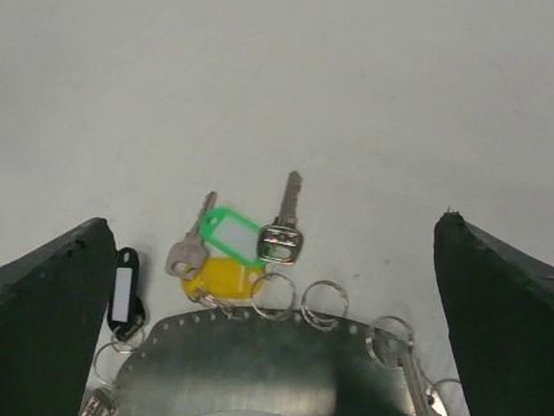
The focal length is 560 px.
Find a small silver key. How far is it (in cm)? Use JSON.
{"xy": [278, 236], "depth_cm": 30.3}
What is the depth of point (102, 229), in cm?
13.9
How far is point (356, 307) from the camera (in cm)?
27.3
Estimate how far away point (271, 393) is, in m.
0.271
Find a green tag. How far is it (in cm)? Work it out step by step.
Position in the image: (229, 232)
Opposite edges: (225, 254), (247, 219)
Size in the image = √((247 − 225)² + (254 − 219)²) = 41 px
True size ≈ 2.3 cm
Distance = focal length × true size ÷ size in the image = 560 × 2.3 ÷ 41 = 31.4 cm
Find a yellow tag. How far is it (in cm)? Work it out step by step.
Position in the image: (226, 278)
Opposite edges: (220, 299), (225, 257)
Size in the image = √((225 − 220)² + (299 − 257)²) = 42 px
True size ≈ 2.3 cm
Distance = focal length × true size ÷ size in the image = 560 × 2.3 ÷ 42 = 30.7 cm
